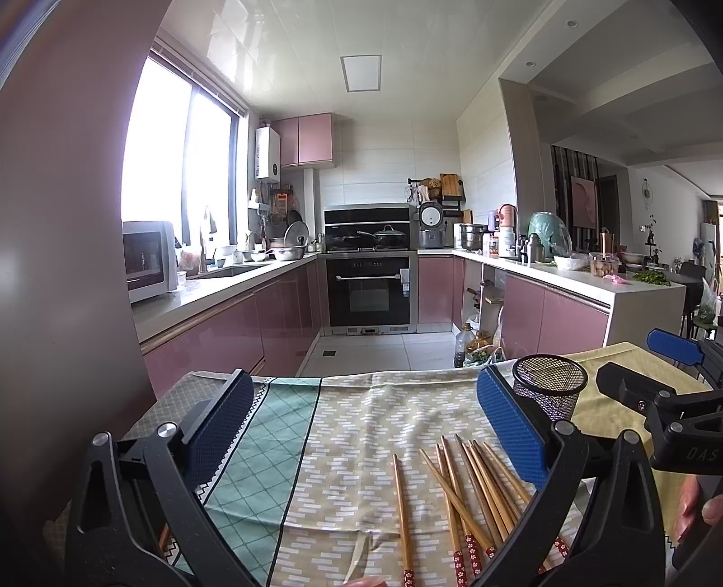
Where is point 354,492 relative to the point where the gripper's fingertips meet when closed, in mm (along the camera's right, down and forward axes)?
(-10, 161, 90)

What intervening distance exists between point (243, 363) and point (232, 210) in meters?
1.744

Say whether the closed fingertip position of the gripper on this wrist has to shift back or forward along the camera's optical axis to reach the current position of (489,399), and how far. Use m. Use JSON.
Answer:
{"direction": "back", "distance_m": 0.036}

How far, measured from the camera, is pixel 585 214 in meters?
2.818

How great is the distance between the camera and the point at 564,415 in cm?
20.8

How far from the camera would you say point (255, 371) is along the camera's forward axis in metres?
1.118

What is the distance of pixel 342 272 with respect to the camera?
2.544 m

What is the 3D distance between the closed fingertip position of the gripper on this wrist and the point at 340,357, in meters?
2.134

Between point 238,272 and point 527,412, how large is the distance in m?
1.848

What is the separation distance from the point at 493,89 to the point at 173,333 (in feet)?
8.454

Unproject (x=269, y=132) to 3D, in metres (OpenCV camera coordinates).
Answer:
(-0.919, -1.546, 2.268)

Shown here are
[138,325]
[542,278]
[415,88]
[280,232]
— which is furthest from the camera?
[280,232]

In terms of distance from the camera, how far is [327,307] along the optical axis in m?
2.619

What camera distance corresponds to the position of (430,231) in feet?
8.606

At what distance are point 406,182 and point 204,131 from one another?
2.121 m

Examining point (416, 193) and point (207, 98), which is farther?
point (416, 193)

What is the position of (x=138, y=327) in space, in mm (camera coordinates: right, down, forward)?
(-511, 79, 469)

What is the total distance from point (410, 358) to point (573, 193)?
312.1 centimetres

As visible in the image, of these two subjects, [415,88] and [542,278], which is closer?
[542,278]

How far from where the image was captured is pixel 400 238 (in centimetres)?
265.3

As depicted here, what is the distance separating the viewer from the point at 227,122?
6.479 ft

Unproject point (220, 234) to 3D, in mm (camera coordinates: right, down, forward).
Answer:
(-1230, -491, 2118)

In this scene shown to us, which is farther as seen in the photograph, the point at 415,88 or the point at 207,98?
the point at 415,88

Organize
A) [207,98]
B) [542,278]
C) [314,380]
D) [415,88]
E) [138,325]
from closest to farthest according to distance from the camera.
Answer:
[314,380] < [138,325] < [542,278] < [207,98] < [415,88]

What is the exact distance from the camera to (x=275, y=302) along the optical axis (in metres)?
1.455

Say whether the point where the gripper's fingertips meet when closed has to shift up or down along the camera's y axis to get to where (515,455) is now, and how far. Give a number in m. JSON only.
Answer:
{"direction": "down", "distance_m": 0.017}

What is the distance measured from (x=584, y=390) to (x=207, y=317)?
3.140ft
